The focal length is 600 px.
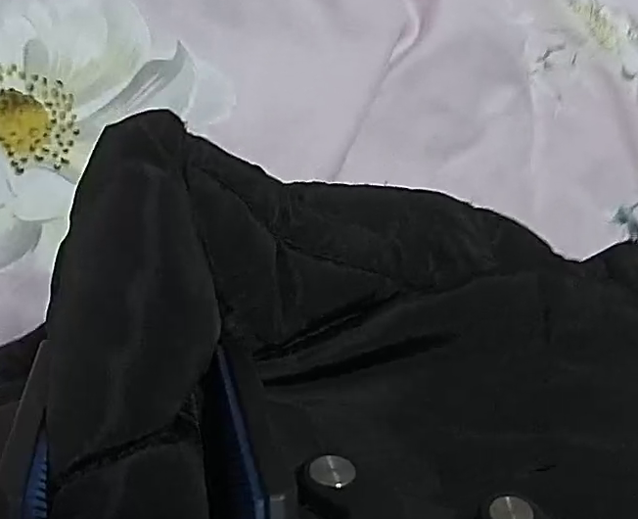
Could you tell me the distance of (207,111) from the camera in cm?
25.7

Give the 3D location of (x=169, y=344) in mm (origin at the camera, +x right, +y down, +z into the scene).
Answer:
(-26, 16, 106)

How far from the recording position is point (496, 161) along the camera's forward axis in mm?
364

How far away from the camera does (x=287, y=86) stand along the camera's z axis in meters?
0.286

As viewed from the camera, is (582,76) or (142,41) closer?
(142,41)

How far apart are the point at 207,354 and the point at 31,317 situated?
10.9cm

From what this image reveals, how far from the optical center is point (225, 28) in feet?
0.917

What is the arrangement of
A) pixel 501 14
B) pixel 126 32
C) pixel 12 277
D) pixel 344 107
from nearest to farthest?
pixel 12 277
pixel 126 32
pixel 344 107
pixel 501 14

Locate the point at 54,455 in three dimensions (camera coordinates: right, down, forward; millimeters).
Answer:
(-40, 33, 86)

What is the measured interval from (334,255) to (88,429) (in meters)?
0.102

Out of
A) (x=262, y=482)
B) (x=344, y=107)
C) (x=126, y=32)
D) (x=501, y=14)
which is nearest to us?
(x=262, y=482)

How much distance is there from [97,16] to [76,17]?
0.010 metres

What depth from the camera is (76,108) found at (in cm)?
22.2

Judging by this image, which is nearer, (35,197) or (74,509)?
(74,509)

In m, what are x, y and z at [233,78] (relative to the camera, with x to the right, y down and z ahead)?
(-0.038, -0.084, 0.271)

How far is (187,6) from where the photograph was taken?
273 mm

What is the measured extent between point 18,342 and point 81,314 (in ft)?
0.296

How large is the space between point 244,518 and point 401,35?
0.321 meters

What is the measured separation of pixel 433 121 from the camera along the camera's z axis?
1.122 feet

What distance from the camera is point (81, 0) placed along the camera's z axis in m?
0.243

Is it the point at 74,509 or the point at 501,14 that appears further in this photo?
the point at 501,14

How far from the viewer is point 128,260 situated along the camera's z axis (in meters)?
0.110
